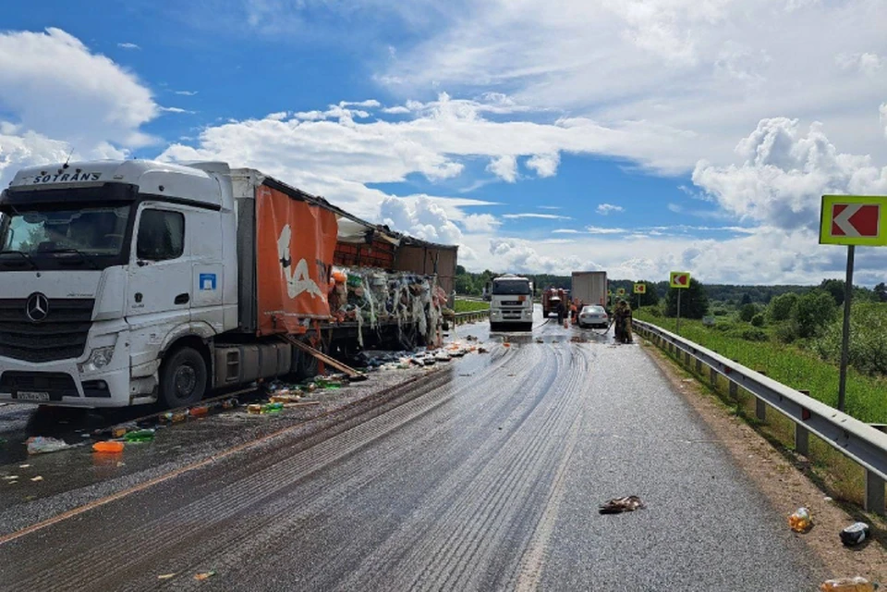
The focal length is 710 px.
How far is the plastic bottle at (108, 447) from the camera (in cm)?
767.6
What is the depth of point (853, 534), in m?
4.918
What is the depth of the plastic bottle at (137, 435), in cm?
832.8
